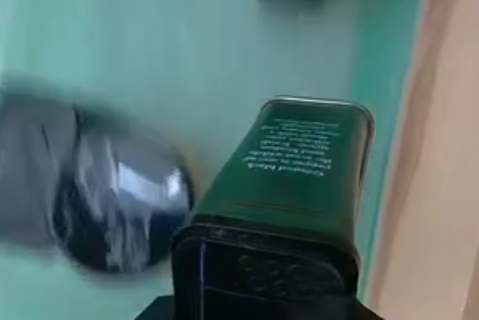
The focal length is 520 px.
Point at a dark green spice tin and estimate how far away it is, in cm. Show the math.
Location: (266, 251)
Edges: (175, 277), (349, 294)
Size in the image = √((349 - 175)² + (294 - 277)²) = 175 px
Physical size ≈ 2.8 cm
Depth = focal length × physical size / size in the image = 520 × 2.8 / 175 = 8.3 cm
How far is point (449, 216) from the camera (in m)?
0.251
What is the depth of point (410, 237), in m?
0.253
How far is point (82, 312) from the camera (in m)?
0.269
